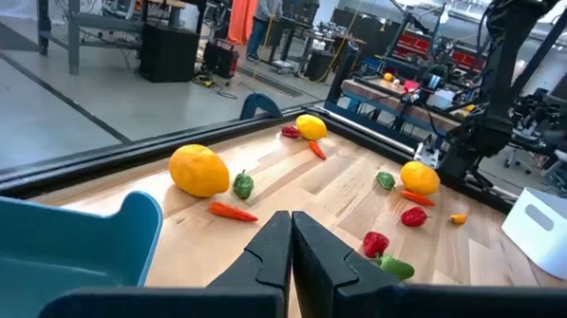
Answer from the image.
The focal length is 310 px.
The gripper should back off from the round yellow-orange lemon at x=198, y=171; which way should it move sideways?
right

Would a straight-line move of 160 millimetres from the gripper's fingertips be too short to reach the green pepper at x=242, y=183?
yes

